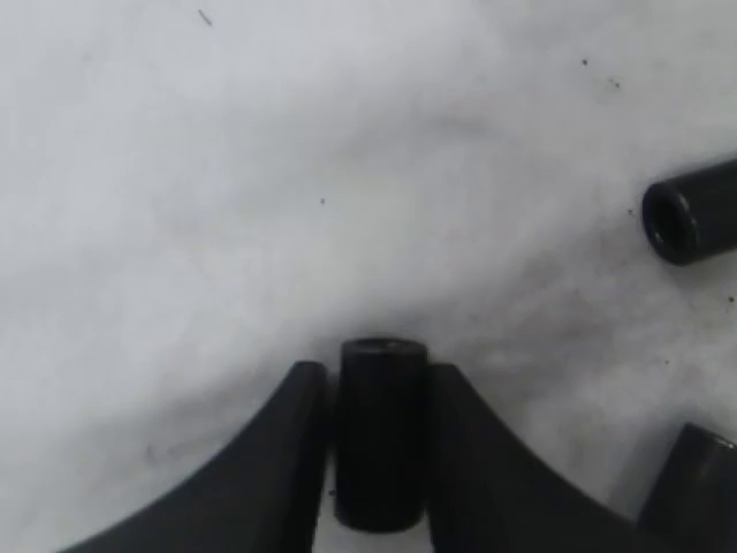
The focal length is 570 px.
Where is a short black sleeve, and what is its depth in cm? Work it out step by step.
Pixel: (380, 451)
Endpoints: (335, 433), (426, 437)
Size in the image = sqrt((426 - 335)^2 + (437 - 433)^2) = 91 px
Physical size ≈ 1.7 cm
Distance = focal length * physical size / size in the image = 570 * 1.7 / 91 = 10.6 cm
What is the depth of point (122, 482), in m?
0.12
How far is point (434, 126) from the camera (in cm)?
12.0
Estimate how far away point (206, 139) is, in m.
0.12
